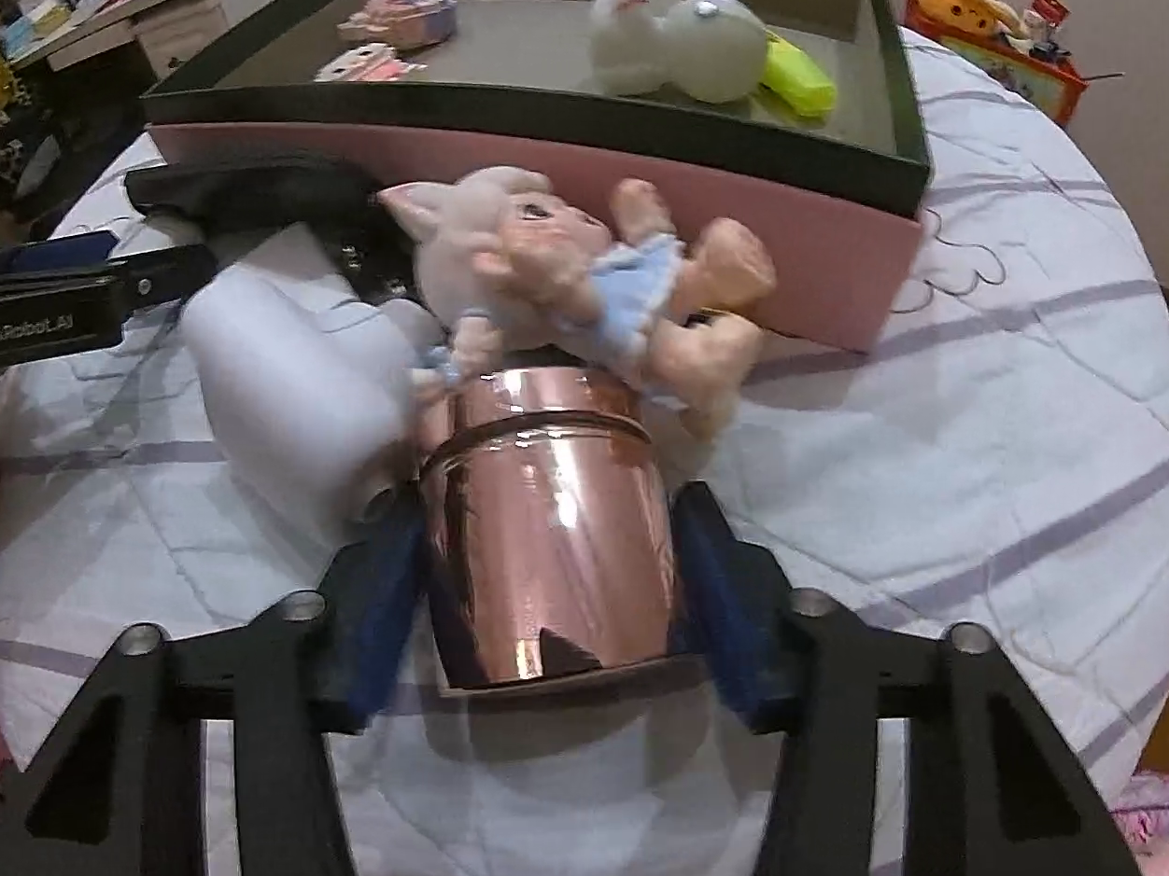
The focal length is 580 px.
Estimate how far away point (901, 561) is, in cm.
10.5
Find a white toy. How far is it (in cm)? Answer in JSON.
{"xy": [653, 38], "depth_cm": 18.8}
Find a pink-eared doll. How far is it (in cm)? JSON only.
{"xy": [513, 266], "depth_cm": 10.5}
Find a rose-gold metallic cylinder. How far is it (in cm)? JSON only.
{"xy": [549, 527], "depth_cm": 8.8}
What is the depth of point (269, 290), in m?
0.119
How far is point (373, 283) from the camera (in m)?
0.156
